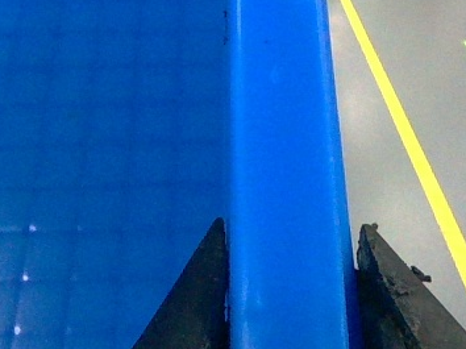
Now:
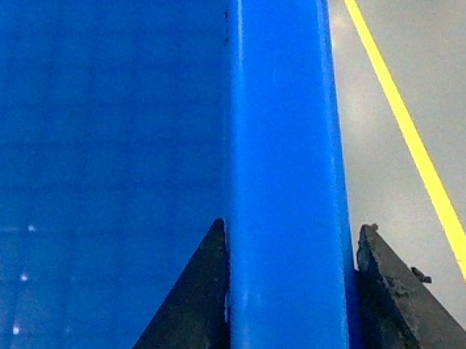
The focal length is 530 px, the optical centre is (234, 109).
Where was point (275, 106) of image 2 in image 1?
moved
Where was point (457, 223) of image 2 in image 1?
[445, 200]
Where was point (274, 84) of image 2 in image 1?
moved
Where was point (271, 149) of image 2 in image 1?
moved
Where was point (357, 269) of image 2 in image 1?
on the gripper
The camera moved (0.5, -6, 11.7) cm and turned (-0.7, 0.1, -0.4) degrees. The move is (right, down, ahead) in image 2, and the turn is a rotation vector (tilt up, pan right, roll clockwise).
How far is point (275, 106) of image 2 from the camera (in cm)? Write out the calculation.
Match in image 1: it moved, so can't triangulate
Depth ≈ 8.4 cm
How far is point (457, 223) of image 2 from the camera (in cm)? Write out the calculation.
Match in image 1: (445, 200)
Lens distortion: small
Corrected for the turn = (445, 200) rotated by (0.7, -0.1, 0.4) degrees = (443, 195)
Parallax in y = 195 - 223 = -28 px
Pixels from centre = 195 - 109 = 86 px
Depth = (focal length · move down - pixels from centre · move ahead) / parallax = (530 · (-6) - 86 · 11.7) / (-28) = (-3180 - 1006.2) / (-28) = -4186.2 / (-28) = 149.5 cm
